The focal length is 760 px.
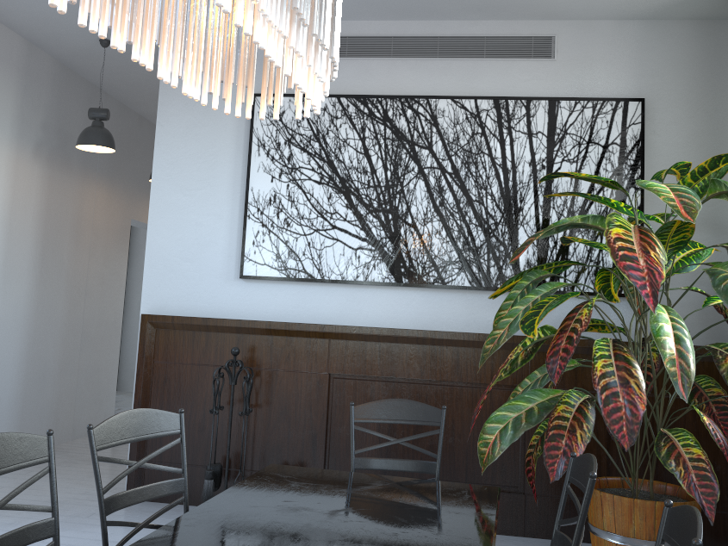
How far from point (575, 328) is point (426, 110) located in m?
2.16

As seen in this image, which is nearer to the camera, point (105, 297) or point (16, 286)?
point (16, 286)

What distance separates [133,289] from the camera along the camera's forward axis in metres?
11.2

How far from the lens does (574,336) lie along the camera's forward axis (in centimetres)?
338

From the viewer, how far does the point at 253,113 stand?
17.0ft

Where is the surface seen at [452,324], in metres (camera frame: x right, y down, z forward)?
(0.57, 0.33, 4.97)

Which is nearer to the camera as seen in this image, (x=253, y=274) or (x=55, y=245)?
(x=253, y=274)

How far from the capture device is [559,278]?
488 centimetres

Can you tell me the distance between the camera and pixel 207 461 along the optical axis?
5065mm

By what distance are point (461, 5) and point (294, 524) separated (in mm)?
3667

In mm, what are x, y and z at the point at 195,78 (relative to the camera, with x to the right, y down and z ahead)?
(-319, -367, 1413)

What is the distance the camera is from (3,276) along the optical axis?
5780 millimetres

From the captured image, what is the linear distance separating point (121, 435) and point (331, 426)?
271cm

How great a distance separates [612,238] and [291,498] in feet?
5.37

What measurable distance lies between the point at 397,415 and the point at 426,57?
10.3 ft

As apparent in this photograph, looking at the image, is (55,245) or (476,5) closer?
(476,5)

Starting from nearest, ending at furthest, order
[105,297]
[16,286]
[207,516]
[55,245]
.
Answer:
[207,516] < [16,286] < [55,245] < [105,297]

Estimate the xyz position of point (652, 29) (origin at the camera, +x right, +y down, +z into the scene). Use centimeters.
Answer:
(188, -159, 494)

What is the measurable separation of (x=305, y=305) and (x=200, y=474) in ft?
4.26

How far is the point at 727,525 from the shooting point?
15.4 ft

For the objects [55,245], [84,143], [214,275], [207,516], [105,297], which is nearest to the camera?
[207,516]

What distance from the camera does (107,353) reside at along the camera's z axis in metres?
7.67

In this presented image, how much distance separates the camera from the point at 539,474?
15.8 feet
